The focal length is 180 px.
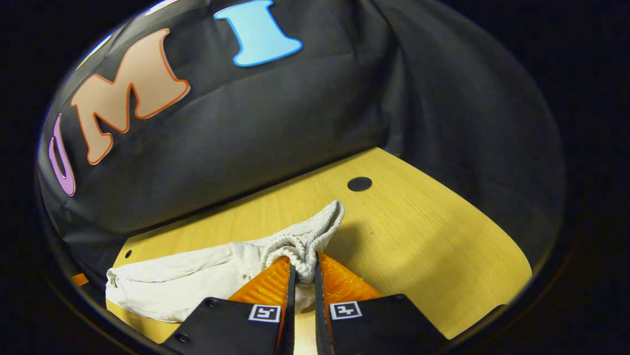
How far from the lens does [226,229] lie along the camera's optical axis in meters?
0.360

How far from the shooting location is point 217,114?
1.038 ft

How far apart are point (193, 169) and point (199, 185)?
5.2 centimetres

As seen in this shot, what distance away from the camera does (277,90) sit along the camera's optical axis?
1.115 ft

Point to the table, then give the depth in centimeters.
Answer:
(433, 254), 18.7 centimeters

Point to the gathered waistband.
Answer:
(301, 248)

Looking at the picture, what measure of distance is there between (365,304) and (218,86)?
433mm

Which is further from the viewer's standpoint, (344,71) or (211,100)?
(344,71)

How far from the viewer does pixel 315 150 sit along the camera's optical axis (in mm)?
441

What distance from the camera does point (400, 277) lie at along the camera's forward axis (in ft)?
0.588

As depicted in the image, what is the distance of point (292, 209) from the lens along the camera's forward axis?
37.1cm

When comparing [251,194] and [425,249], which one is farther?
[251,194]

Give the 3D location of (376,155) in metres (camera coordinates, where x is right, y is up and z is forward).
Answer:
(0.172, 0.069, 0.474)

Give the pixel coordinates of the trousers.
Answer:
(179, 282)

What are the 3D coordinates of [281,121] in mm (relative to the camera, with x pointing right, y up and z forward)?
(-73, 143, 374)

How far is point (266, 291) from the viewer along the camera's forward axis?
3.13 inches

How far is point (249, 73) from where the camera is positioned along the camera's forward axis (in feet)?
0.990

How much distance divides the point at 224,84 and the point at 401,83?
483 mm

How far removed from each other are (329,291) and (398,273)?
0.537 feet

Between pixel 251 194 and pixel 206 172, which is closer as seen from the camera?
pixel 206 172
